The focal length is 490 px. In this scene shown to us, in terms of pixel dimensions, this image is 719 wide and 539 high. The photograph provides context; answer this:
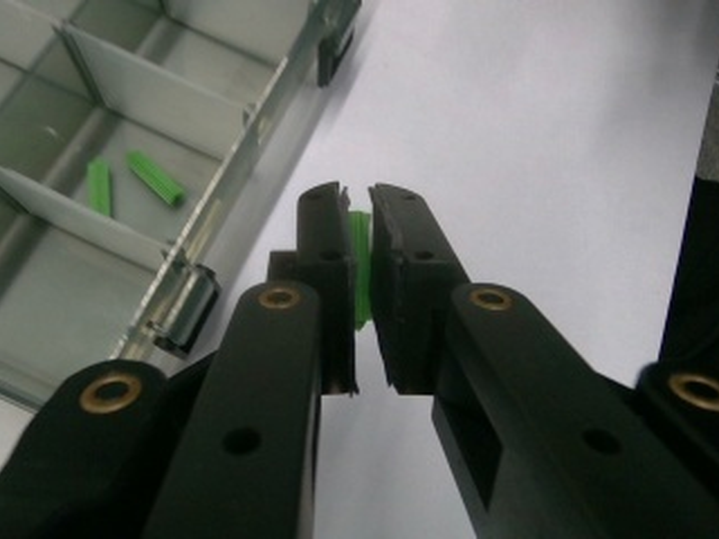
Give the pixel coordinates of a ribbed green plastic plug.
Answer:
(360, 263)

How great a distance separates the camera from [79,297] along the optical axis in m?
0.157

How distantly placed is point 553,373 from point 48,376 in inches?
5.95

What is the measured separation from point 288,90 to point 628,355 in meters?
0.161

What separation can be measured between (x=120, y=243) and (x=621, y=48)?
0.243 metres

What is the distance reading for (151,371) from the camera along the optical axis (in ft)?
0.214

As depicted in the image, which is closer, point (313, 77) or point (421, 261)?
point (421, 261)

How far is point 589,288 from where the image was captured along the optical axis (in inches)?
7.87

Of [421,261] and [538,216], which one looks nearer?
[421,261]

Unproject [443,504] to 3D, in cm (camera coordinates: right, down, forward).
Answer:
(2.8, 7.8, 16.4)

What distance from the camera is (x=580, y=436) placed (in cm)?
5.5

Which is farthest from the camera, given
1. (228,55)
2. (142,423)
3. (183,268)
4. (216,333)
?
(228,55)

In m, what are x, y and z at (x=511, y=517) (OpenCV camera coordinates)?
(0.020, 0.032, 0.064)

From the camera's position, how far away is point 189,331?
0.140m

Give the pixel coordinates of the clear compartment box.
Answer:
(223, 212)

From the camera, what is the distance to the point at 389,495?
161mm

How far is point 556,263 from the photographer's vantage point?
0.200m

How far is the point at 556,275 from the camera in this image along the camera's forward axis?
0.651ft

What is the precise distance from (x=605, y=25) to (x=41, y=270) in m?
0.271
